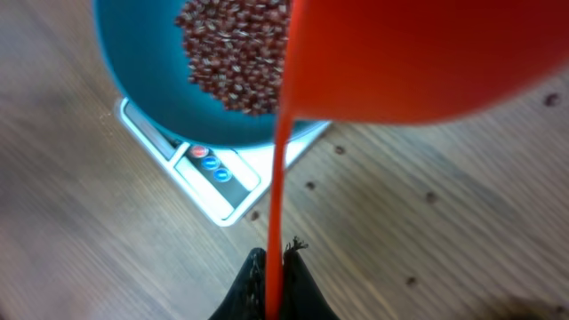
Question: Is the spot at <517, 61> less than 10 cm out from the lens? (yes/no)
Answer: No.

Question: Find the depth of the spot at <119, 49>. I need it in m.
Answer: About 0.172 m.

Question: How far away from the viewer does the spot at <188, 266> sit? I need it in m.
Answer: About 0.279 m.

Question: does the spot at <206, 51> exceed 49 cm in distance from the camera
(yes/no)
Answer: No.

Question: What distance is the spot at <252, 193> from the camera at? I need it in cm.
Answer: About 23.7 cm.

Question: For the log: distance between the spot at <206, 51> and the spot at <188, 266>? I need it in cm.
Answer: About 19.9 cm.

